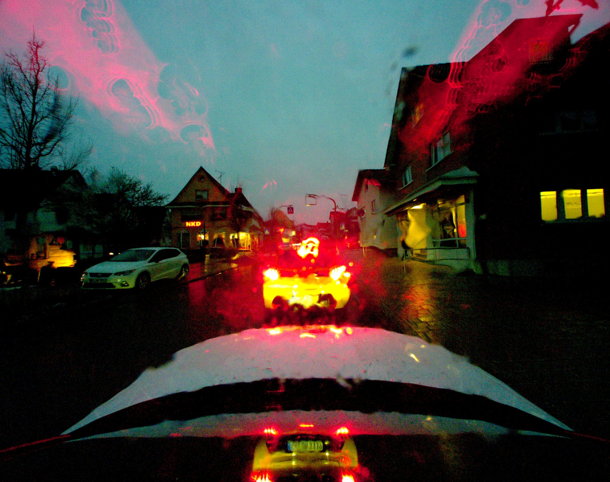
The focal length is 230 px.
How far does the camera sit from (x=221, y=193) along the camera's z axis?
114ft

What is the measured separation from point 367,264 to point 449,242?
420cm

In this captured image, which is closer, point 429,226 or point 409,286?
point 409,286

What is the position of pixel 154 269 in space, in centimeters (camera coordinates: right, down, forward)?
(-569, 110, 841)

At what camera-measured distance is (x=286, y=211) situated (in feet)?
94.9

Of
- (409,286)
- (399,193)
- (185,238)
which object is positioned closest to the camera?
(409,286)

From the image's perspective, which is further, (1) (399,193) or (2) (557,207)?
(1) (399,193)

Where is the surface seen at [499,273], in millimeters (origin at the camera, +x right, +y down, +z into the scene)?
(6878, 1212, 8229)

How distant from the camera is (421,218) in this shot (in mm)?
13713

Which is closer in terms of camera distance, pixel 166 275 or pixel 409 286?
pixel 409 286

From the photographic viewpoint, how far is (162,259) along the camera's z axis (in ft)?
29.4

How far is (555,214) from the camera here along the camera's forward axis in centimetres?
822

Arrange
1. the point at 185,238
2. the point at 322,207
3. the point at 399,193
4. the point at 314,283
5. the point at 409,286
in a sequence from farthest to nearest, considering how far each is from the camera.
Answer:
the point at 185,238 → the point at 322,207 → the point at 399,193 → the point at 409,286 → the point at 314,283

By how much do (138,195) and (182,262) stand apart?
11.1m

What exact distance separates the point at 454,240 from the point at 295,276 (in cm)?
822

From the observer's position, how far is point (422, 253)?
1344 centimetres

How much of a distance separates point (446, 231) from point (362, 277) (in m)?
4.88

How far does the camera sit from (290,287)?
4.36 metres

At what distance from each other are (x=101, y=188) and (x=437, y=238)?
20388mm

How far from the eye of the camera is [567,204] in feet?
26.7

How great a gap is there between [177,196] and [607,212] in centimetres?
4012

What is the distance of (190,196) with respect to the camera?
112ft

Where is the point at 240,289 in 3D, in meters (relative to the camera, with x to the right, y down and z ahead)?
(-2.20, 1.59, 7.35)
